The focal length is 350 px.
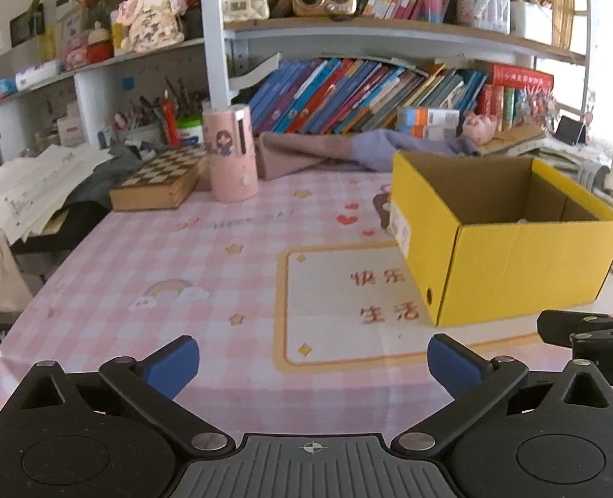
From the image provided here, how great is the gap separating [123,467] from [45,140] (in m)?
1.279

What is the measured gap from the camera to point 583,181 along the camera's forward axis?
550 mm

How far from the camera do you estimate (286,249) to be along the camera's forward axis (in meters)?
0.485

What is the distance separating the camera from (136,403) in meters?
0.069

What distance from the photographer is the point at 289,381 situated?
11.77 inches

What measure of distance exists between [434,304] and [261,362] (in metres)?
0.181

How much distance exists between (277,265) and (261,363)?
15.9cm

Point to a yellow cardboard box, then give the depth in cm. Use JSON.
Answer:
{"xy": [510, 262], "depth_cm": 29.7}

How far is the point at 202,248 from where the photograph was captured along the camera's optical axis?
499mm

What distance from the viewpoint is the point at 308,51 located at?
2.960 ft

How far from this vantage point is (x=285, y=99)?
80.8cm

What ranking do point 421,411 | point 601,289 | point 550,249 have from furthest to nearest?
point 601,289, point 550,249, point 421,411

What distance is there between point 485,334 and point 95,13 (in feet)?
3.905

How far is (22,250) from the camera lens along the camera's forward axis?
1.837 ft

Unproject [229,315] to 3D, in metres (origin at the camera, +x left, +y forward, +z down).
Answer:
(0.085, 0.376, 0.072)

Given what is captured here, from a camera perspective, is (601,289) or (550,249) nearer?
(550,249)

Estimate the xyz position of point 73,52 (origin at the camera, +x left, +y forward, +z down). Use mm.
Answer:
(637, 696, -535)

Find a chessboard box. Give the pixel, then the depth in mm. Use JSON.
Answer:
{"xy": [157, 184], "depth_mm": 601}

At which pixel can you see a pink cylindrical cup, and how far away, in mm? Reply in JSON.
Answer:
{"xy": [233, 153], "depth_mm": 577}

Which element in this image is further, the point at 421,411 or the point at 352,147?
the point at 352,147
